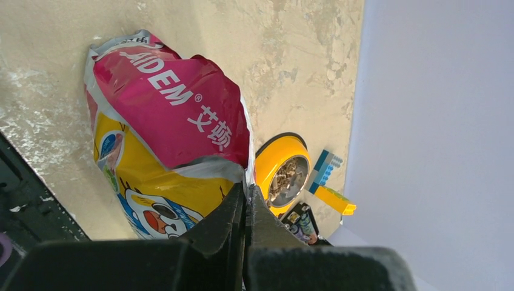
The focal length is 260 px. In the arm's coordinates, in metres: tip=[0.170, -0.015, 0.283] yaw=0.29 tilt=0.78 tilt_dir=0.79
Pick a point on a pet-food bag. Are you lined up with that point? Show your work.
Pet-food bag: at (170, 122)
Where the gripper would land if lowered straight down: (224, 173)
Offset right in the image ~ -0.009 m
Offset up in the image ~ 0.022 m
Image right, in the arm's axes = (cos(yaw), sin(yaw)) = (cos(0.29), sin(0.29)) = (0.958, 0.286)
Image up, in the arm's axes = (-sin(yaw), cos(yaw)) = (-0.286, 0.958)
Move = offset right * image right + offset up * image up = -0.009 * (0.958, 0.286) + 0.022 * (-0.286, 0.958) = (-0.015, 0.019) m
Target = tip + move = (0.170, -0.015) + (-0.015, 0.019) = (0.155, 0.004) m
Length of the move = sqrt((-0.015)**2 + 0.019**2) = 0.024 m
Lined up (within 0.02 m)? 0.024 >= 0.02, so no
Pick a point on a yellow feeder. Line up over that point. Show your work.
Yellow feeder: at (284, 148)
Where the gripper would land if lowered straight down: (224, 173)
Offset right in the image ~ 0.307 m
Offset up in the image ~ -0.185 m (measured parallel to the ground, though from here the point appears above the landing spot)
Image right, in the arm's axes = (cos(yaw), sin(yaw)) = (cos(0.29), sin(0.29)) = (0.958, 0.286)
Image up, in the arm's axes = (-sin(yaw), cos(yaw)) = (-0.286, 0.958)
Move = offset right * image right + offset up * image up = 0.307 * (0.958, 0.286) + (-0.185) * (-0.286, 0.958) = (0.347, -0.089) m
Target = tip + move = (0.170, -0.015) + (0.347, -0.089) = (0.517, -0.104) m
Length of the move = sqrt(0.347**2 + (-0.089)**2) = 0.358 m
Lined up before the move (within 0.02 m)? 0.358 >= 0.02, so no
